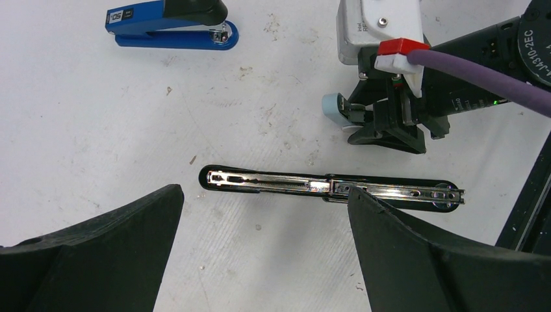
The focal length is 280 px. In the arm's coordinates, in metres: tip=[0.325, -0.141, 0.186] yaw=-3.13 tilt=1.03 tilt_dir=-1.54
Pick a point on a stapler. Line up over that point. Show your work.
Stapler: pixel (173, 24)
Where the gripper would land: (273, 195)
Error right in the image ≈ -0.112 m
Error up in the image ≈ 0.185 m
Image right, in the arm's axes = (cos(yaw), sin(yaw)) = (cos(-3.13), sin(-3.13)) = (-1.000, -0.012)
Image up, in the arm's axes = (-sin(yaw), cos(yaw)) = (0.012, -1.000)
Move = error right * image right + error up * image up = -0.112 * (-1.000, -0.012) + 0.185 * (0.012, -1.000) = (0.114, -0.184) m
New position = tip + move = (0.325, -0.141) + (0.114, -0.184) = (0.439, -0.325) m
Length of the move = sqrt(0.114^2 + (-0.184)^2) = 0.216 m
Lined up before the move (within 0.02 m)? 0.216 >= 0.02, so no
